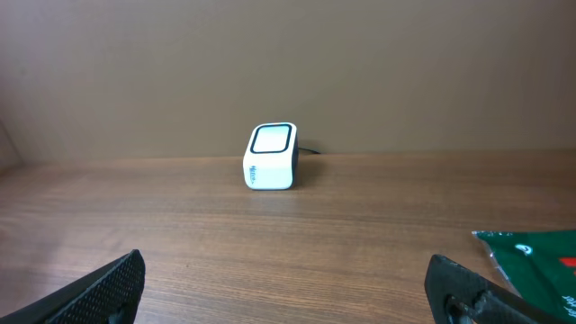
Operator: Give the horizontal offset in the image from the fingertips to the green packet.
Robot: right 26.5 cm
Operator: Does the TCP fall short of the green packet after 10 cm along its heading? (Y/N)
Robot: Y
